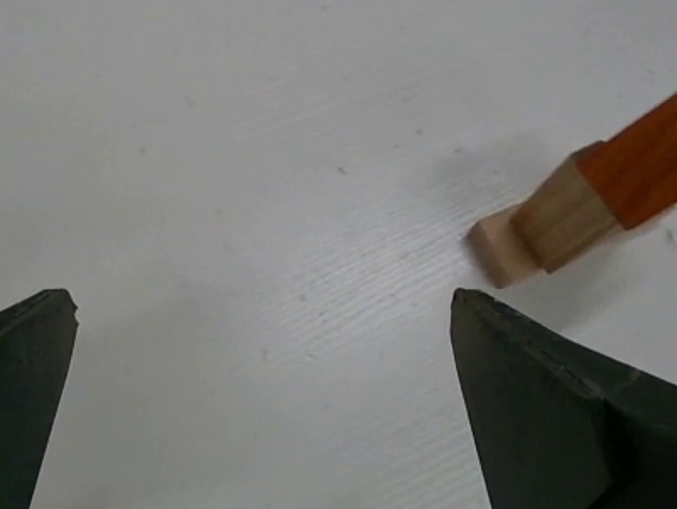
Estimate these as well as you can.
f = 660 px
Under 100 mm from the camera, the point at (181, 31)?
no
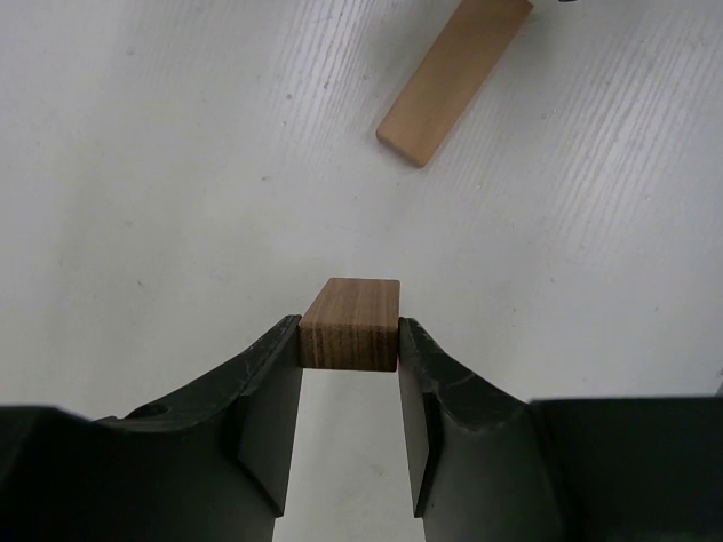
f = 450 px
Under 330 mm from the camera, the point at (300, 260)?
yes
